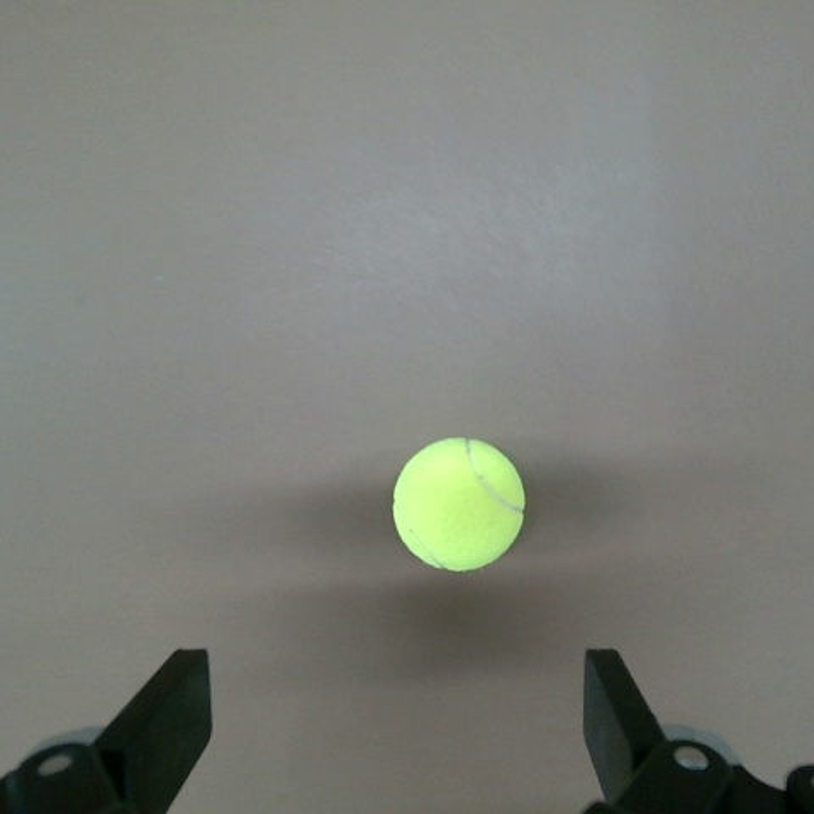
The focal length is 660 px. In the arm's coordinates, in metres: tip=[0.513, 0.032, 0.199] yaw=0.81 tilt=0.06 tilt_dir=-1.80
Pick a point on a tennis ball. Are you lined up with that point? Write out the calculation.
Tennis ball: at (458, 496)
Spot straight below the gripper: (435, 500)
Error right in the image ≈ 0.011 m
Error up in the image ≈ 0.003 m
Image right, in the arm's axes = (cos(yaw), sin(yaw)) = (cos(0.81), sin(0.81)) = (0.689, 0.724)
Image up, in the arm's axes = (-sin(yaw), cos(yaw)) = (-0.724, 0.689)
Move = error right * image right + error up * image up = 0.011 * (0.689, 0.724) + 0.003 * (-0.724, 0.689) = (0.005, 0.010) m
Target = tip + move = (0.513, 0.032) + (0.005, 0.010) = (0.518, 0.042) m
Distance to move = sqrt(0.005^2 + 0.010^2) = 0.011 m
Lined up (within 0.02 m)? 0.011 < 0.02, so yes
